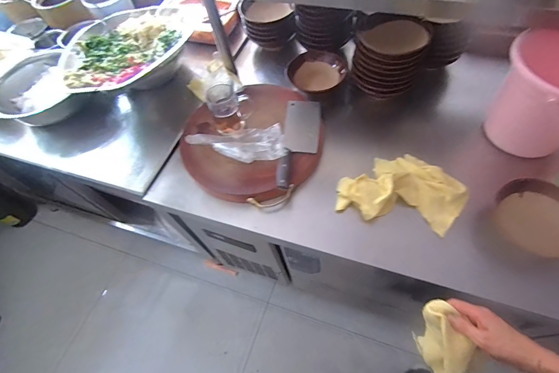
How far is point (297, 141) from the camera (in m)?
0.77
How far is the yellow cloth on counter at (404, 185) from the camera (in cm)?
71.8
